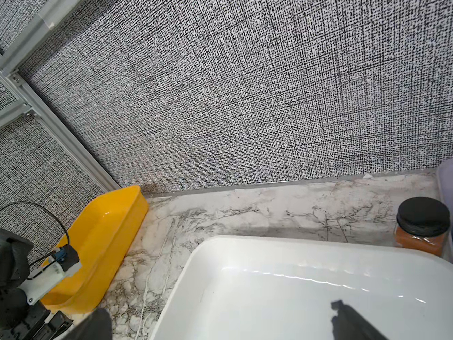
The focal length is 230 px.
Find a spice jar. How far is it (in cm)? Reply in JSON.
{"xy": [420, 226], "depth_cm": 23.9}
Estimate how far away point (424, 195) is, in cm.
36.9
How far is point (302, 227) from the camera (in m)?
0.436
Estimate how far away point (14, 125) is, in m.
0.684
